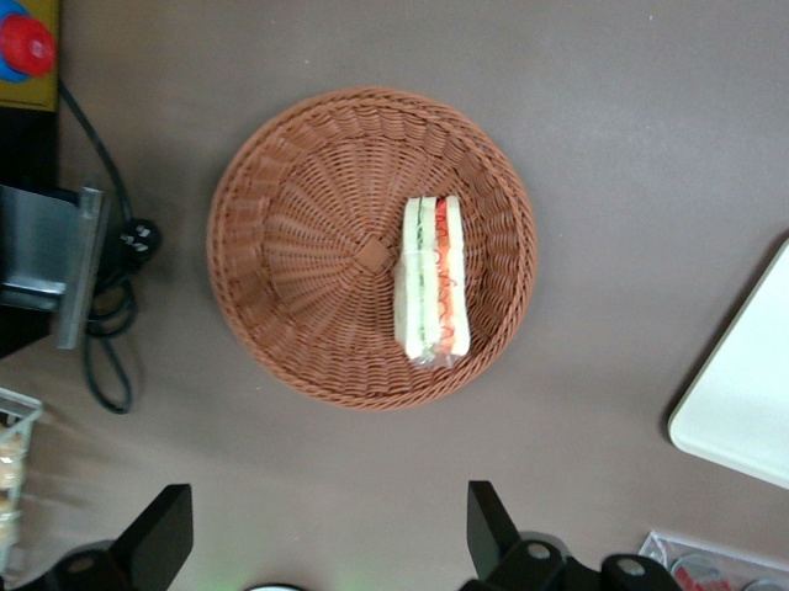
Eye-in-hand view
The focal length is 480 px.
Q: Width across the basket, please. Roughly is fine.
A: Approximately 11 inches.
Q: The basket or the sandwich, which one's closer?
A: The sandwich.
